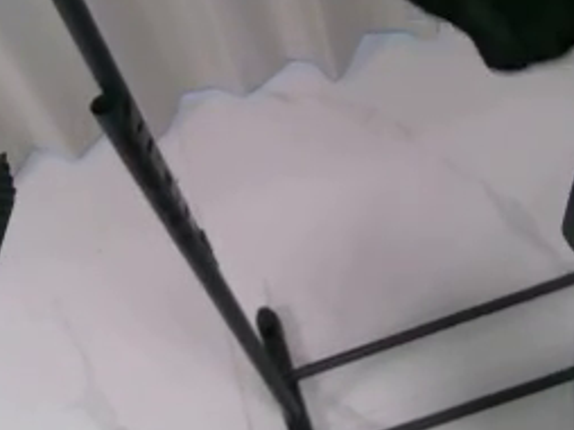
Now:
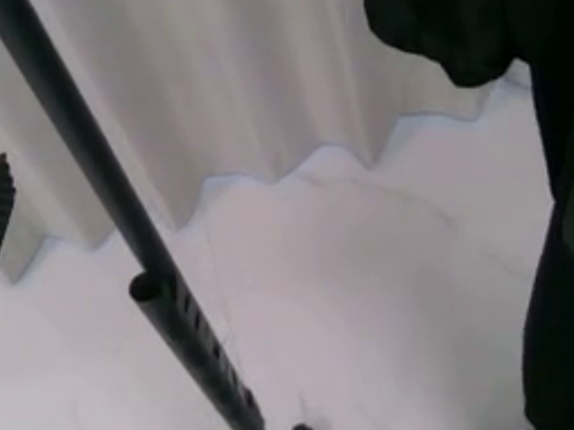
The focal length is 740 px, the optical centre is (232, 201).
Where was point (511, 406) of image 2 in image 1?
[454, 290]
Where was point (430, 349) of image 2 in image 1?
[384, 242]
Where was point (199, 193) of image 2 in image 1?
[177, 108]
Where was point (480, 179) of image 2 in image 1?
[437, 94]
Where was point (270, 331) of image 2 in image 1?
[239, 230]
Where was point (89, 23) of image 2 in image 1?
out of view
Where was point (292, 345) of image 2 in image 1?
[260, 241]
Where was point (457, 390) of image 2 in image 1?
[407, 277]
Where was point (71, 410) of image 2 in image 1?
[56, 302]
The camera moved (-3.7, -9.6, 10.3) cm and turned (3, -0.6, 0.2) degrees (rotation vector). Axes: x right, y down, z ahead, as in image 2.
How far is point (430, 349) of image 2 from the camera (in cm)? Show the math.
In image 1: (384, 242)
Lens distortion: small
With the camera's turn undone = (384, 242) rotated by (-3, 0.6, -0.2) degrees = (393, 281)
Parallax in y = 281 − 349 = -68 px
Pixels from centre = 281 − 201 = 80 px
Depth = (focal length × move down − pixels from centre × move ahead) / parallax = (740 × (-9.6) − 80 × 10.3) / (-68) = (-7104 − 824) / (-68) = -7928 / (-68) = 116.6 cm
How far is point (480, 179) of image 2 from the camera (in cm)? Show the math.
In image 1: (437, 94)
Lens distortion: small
With the camera's turn undone = (437, 94) rotated by (-3, 0.6, -0.2) degrees = (444, 132)
Parallax in y = 132 − 179 = -47 px
Pixels from centre = 132 − 201 = -69 px
Depth = (focal length × move down − pixels from centre × move ahead) / parallax = (740 × (-9.6) − (-69) × 10.3) / (-47) = (-7104 − (-710.7)) / (-47) = -6393.3 / (-47) = 136.0 cm
